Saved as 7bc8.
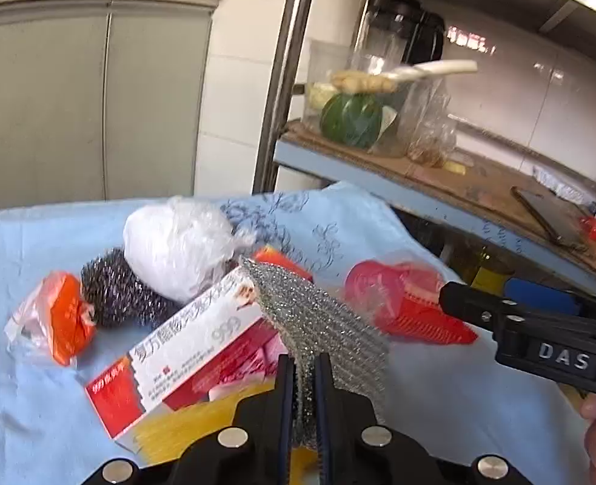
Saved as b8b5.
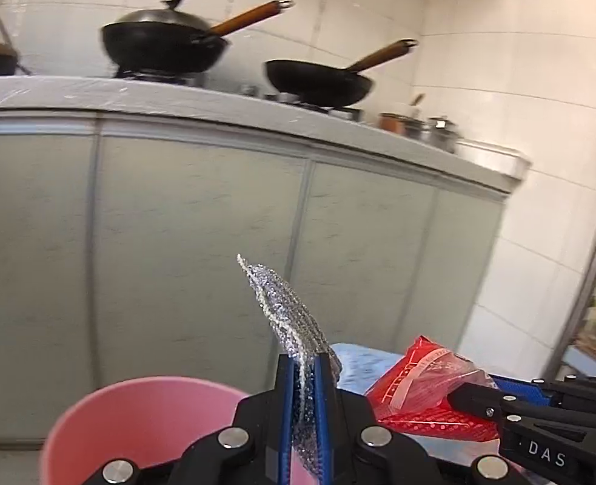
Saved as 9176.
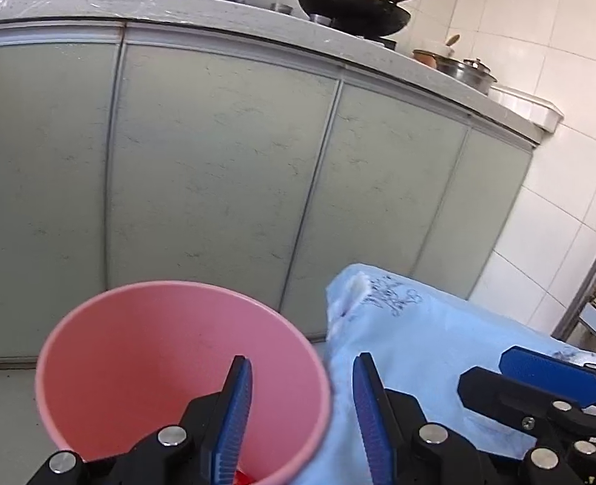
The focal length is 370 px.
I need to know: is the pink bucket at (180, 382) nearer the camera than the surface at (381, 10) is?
yes
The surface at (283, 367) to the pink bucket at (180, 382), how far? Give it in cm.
13.4 centimetres
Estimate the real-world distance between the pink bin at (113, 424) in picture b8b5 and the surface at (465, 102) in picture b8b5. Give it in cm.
142.9 centimetres
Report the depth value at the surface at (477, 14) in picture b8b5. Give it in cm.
115.7 centimetres
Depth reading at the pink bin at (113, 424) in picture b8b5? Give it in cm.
30.2 centimetres
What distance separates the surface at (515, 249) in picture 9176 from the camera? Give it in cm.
110.3 centimetres
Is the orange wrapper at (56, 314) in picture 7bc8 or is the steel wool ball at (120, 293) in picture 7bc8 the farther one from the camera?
the steel wool ball
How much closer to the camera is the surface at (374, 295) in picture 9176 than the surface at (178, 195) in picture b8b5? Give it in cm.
21.7 centimetres
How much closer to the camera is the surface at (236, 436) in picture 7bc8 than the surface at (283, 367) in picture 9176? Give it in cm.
24.7 centimetres
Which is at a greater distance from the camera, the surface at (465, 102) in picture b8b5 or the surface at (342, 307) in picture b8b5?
the surface at (465, 102) in picture b8b5
